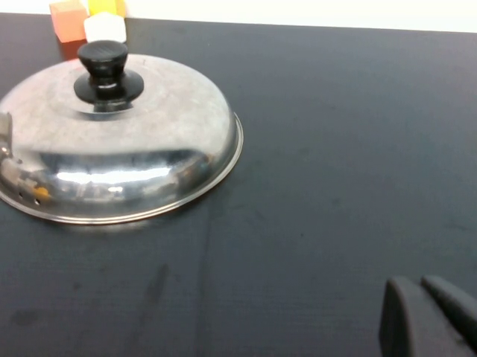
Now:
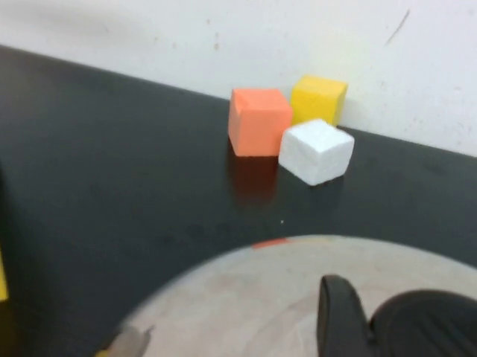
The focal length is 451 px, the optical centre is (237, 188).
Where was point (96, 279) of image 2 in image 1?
out of view
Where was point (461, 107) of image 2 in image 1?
out of view
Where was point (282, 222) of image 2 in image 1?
hidden
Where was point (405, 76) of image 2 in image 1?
out of view
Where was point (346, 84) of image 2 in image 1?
out of view
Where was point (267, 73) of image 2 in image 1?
out of view
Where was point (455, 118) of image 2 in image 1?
out of view
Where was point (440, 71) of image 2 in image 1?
out of view
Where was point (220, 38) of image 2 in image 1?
out of view
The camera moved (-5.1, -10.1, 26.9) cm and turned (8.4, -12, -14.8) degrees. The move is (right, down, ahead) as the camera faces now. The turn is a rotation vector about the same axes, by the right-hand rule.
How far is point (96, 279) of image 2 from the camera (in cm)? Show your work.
In image 1: out of view, so can't triangulate
Depth: about 22.6 cm
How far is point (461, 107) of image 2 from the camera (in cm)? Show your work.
In image 1: out of view, so can't triangulate
Depth: about 35.2 cm
